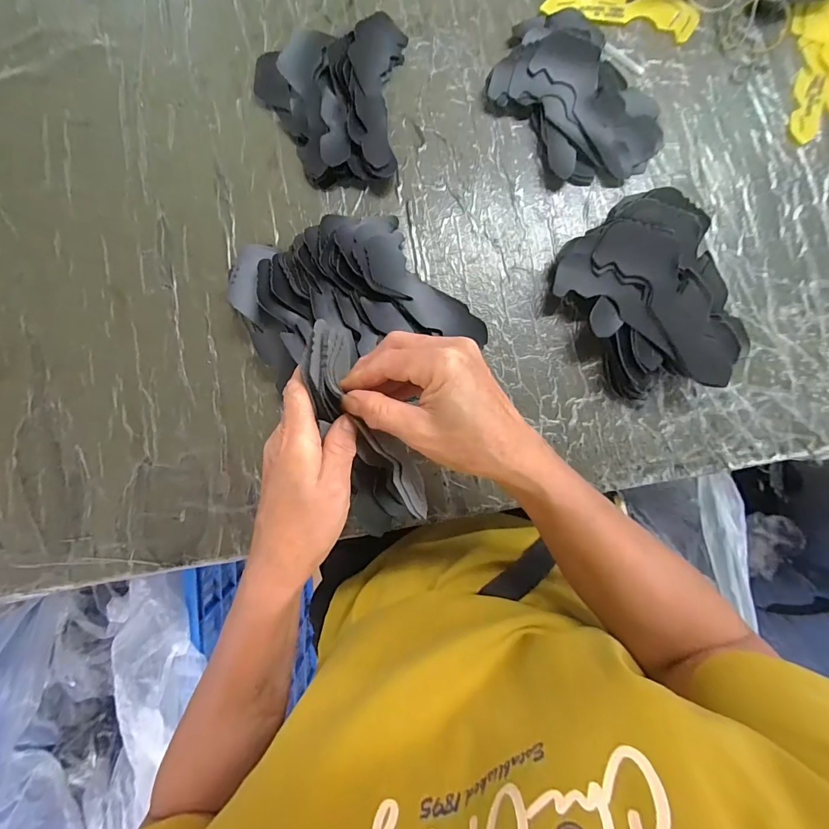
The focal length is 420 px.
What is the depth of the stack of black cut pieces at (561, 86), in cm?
39.2
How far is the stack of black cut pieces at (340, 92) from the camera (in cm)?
41.2
